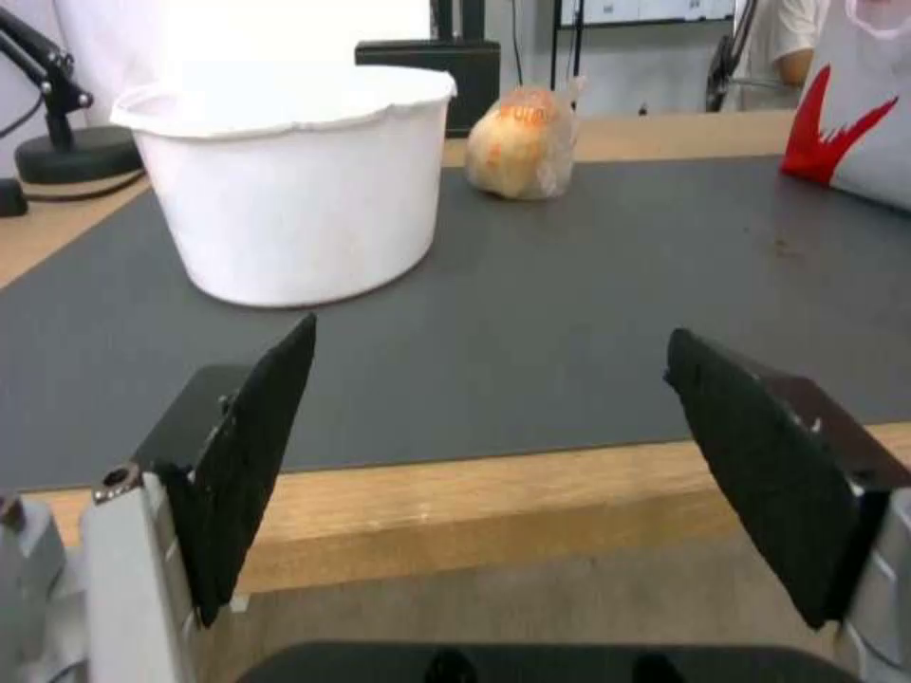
Could a parallel gripper set to 60 mm close around the bag at (523, 140)?
no
how far away is the black box at (473, 60) from the camera in this shot
Tell me briefly.
Close to 627 mm.
